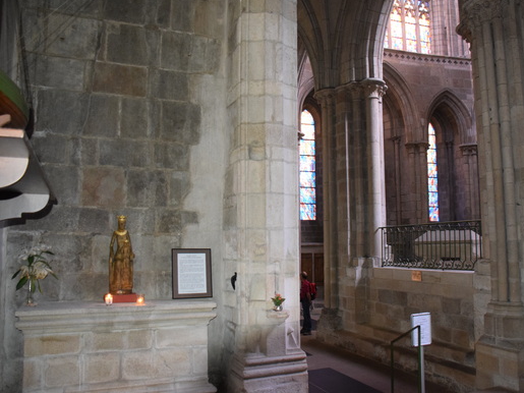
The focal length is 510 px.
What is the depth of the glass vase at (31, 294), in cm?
480.9
